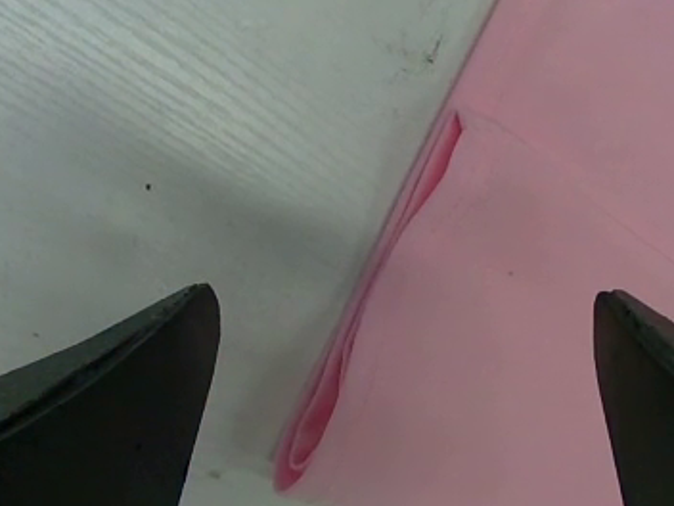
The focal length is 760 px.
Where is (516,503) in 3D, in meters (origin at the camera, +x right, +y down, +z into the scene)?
(0.066, 0.091, 0.273)

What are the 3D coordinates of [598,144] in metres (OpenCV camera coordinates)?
(0.094, -0.039, 0.262)

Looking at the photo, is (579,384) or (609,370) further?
(579,384)

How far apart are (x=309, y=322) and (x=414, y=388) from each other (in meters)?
0.044

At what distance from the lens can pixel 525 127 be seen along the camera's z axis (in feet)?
0.826

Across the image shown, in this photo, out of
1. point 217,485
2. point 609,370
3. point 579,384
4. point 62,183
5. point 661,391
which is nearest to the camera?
point 661,391

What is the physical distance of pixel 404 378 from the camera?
252mm

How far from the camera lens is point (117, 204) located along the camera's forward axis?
8.55 inches

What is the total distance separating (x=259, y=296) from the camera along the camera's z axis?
23.3cm

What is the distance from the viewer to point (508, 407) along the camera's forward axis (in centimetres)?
26.6

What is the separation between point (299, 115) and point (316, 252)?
42mm

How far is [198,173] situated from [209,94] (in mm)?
23

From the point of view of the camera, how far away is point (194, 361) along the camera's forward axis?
140 mm

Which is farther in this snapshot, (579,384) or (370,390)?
(579,384)

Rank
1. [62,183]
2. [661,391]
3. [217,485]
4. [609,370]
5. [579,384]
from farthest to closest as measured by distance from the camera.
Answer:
[579,384] > [217,485] > [62,183] > [609,370] > [661,391]

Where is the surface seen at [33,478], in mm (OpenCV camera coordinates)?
(-33, 24, 87)

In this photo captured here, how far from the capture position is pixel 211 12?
21.7 centimetres

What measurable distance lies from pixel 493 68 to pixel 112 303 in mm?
139

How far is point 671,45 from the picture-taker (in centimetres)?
26.6

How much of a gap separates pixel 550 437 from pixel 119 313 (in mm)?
158

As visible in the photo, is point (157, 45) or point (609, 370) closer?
point (609, 370)

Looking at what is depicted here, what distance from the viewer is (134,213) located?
219 mm

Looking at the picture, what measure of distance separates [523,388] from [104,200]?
0.504ft
